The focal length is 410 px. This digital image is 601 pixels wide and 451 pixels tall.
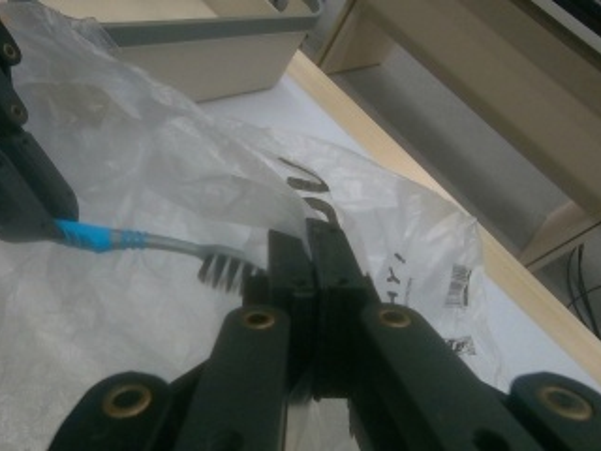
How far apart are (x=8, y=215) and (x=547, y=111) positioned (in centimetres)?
158.2

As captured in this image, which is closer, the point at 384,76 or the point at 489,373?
the point at 489,373

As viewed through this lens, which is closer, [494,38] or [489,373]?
[489,373]

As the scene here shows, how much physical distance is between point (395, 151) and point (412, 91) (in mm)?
1871

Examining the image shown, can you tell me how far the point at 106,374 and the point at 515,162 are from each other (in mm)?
2407

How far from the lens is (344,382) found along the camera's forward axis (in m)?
0.08

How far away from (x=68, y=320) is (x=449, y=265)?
265mm

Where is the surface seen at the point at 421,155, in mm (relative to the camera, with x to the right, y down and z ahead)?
(533, -313, 1864)

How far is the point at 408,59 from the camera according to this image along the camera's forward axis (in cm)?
222.4

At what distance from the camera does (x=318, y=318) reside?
0.270 ft

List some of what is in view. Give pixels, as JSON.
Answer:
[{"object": "thin crinkled clear plastic bag", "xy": [151, 160]}]

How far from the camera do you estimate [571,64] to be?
1295 millimetres

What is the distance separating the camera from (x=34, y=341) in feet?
0.66

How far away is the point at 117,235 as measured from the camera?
0.542ft

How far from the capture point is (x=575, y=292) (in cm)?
172.9

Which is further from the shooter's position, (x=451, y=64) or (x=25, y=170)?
(x=451, y=64)

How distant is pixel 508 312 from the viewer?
394mm

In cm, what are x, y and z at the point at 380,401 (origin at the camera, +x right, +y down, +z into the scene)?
(1.2, 2.7, 6.5)
